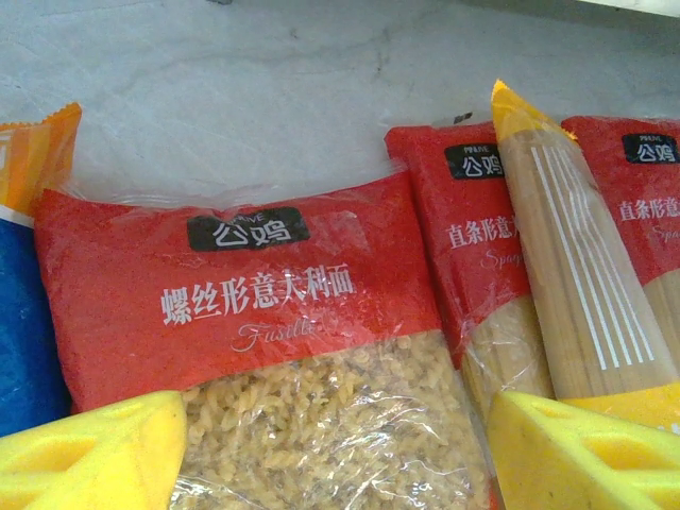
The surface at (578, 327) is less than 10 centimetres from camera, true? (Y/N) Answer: N
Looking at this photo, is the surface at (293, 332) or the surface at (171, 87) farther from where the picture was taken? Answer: the surface at (171, 87)
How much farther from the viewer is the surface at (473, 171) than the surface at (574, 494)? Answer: approximately 15.6 centimetres
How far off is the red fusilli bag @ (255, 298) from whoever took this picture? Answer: approximately 15.9 centimetres
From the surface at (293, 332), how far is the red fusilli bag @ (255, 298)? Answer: approximately 2.0 centimetres
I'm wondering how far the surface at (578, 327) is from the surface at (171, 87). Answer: approximately 24.1 centimetres
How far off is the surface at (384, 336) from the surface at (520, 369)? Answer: approximately 7.0 centimetres
